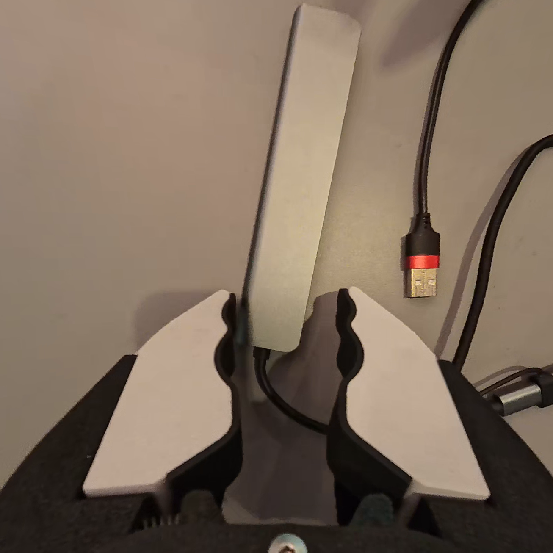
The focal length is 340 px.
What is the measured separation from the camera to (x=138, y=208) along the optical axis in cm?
15.5

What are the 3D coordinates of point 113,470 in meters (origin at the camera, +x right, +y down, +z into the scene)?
(-0.030, 0.037, 0.061)

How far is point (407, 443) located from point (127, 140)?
15.6 cm

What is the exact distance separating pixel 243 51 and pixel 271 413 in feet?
0.515

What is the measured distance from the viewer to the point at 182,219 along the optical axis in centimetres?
15.5

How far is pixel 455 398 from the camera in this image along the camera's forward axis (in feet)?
0.248

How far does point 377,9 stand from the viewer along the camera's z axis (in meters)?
0.157

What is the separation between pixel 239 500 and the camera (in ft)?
0.492

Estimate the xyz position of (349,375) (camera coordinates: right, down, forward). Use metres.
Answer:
(0.021, 0.029, 0.095)

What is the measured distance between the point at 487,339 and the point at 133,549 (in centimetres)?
15.9

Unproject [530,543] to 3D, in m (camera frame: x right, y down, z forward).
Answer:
(0.041, 0.043, 0.048)

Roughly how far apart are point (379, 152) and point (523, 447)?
127 mm

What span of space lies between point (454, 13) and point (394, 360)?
155 mm

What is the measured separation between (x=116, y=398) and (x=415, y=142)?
0.152 m

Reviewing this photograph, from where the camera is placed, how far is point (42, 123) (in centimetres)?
15.6

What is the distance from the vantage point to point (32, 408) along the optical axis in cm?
15.2

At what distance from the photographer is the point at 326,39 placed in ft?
0.490

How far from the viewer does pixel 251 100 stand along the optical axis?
156 mm
